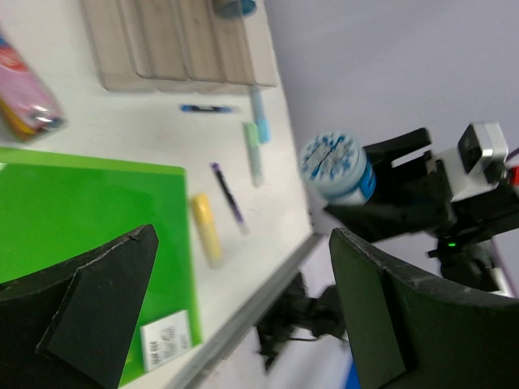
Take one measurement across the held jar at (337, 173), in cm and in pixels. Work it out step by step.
Physical size ~ 7.8 cm
Opposite edges: (320, 134), (352, 204)
Size in the image = sqrt((352 - 320)**2 + (204 - 134)**2) = 77 px
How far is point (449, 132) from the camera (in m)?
0.658
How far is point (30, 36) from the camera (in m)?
0.301
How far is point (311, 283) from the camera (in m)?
0.777
